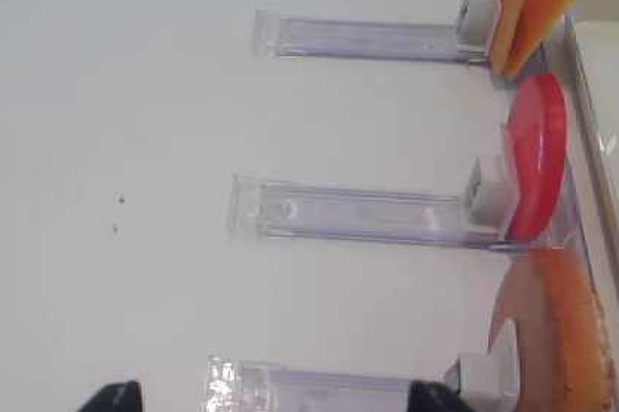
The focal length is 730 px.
how big is the tomato slice at x=536, y=128 lengthwise
Report lengths in centimeters. Format: JSON
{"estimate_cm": 7.7}
please estimate depth for the tomato slice at x=536, y=128
Report lengths in centimeters. Format: JSON
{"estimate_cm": 33.7}
If I'm looking through this camera, how far away is the wider slice at x=545, y=294? Report lengths in centimeters. Format: JSON
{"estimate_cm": 26.3}
